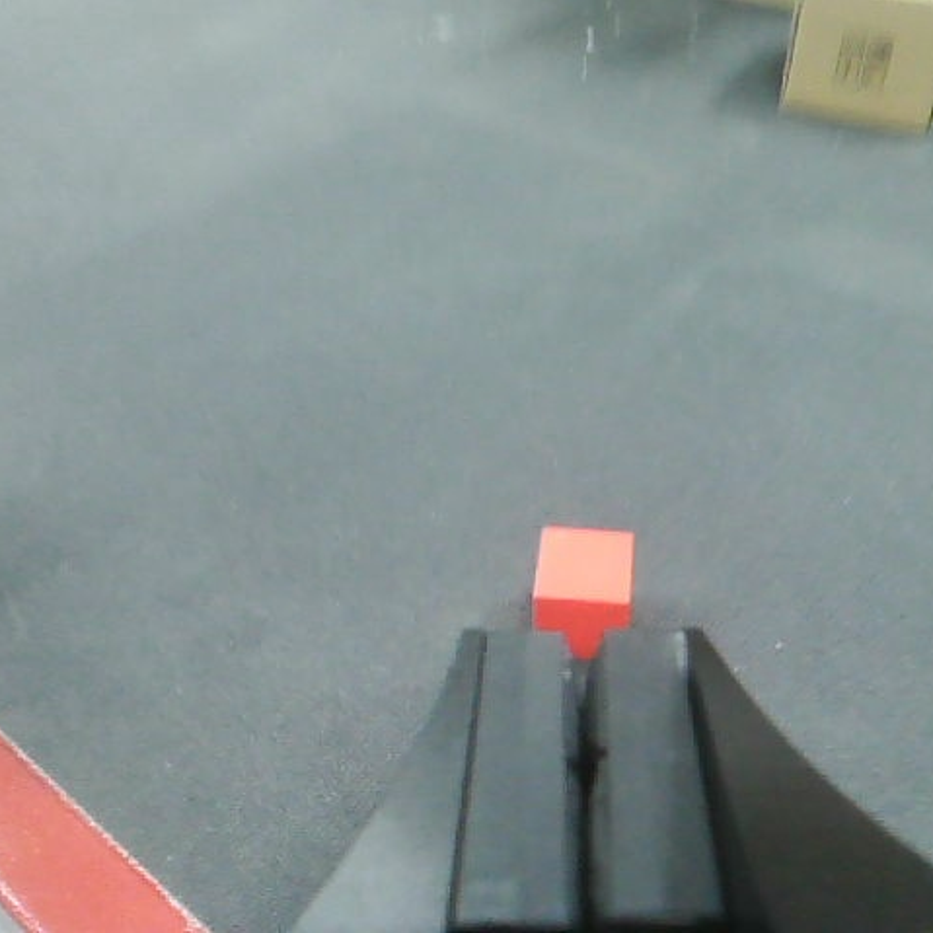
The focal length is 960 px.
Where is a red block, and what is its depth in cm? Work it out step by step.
Pixel: (583, 581)
Edge pixels: (535, 590), (632, 597)
Size in pixels = √((632 − 535)² + (597 − 590)²) = 97 px
Actual size ≈ 3.5 cm
Depth = focal length × actual size / size in pixels = 960 × 3.5 / 97 = 34.6 cm
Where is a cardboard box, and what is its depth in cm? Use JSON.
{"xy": [873, 61], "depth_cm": 68.7}
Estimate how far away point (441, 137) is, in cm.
71.5
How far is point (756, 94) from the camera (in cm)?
77.8
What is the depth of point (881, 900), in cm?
7.0
